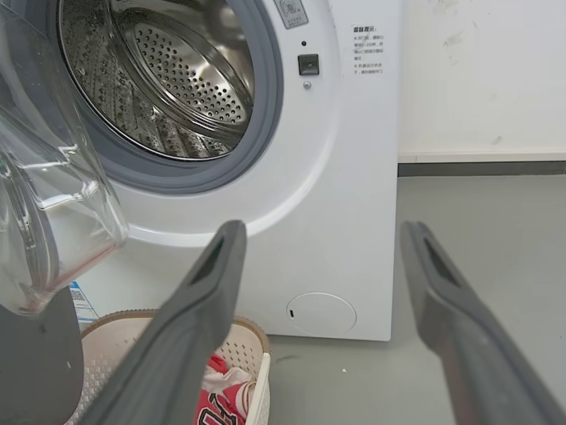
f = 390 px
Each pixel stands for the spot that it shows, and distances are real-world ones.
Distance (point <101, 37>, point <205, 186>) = 48 cm
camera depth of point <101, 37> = 81 cm
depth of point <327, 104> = 44 cm
